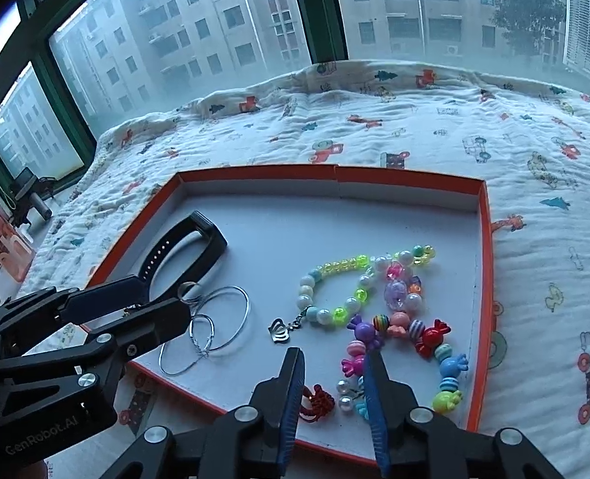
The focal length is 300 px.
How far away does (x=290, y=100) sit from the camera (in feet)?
1.348

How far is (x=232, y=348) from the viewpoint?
17.7 centimetres

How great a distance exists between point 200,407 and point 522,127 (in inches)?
16.41

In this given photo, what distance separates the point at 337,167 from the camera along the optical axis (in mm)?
234

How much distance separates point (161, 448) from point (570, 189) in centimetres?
33.5

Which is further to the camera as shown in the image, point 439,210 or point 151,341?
point 439,210

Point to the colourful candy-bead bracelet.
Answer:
(399, 331)

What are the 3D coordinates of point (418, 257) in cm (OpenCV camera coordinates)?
(7.6, 1.0, 17.5)

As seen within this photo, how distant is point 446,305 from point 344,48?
41.7 centimetres

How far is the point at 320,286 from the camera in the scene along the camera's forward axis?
0.627ft

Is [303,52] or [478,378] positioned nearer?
[478,378]

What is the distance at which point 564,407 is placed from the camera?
0.089m

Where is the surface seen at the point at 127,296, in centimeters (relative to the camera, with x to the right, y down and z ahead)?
(-10.8, 3.3, 16.9)

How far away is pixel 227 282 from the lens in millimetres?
217

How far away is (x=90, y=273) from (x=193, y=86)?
1.286 ft

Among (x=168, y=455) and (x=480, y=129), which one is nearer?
(x=168, y=455)

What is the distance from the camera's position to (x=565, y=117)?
26.2cm

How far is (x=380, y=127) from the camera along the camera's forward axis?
0.320 metres
